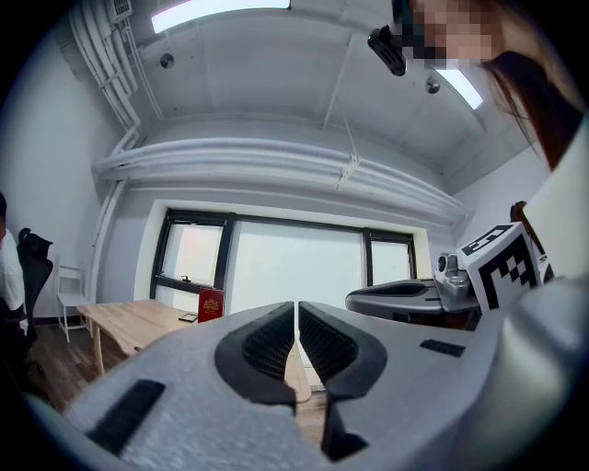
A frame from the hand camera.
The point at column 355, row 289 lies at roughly 151.4 cm from the camera.
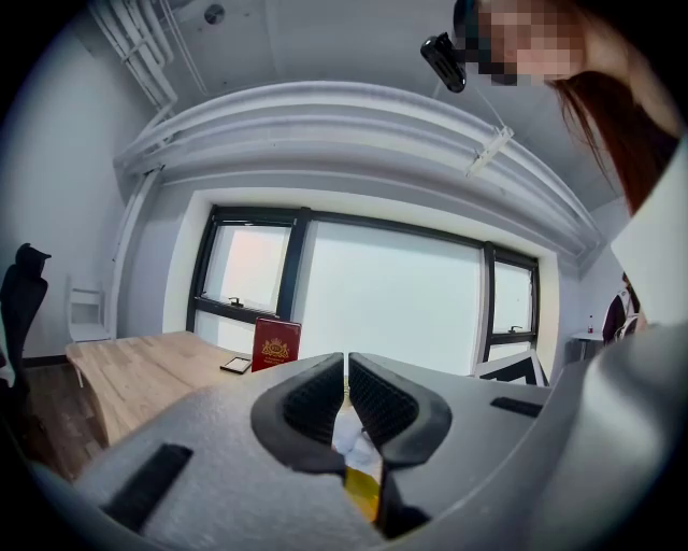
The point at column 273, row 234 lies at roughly 127.1 cm from the camera.
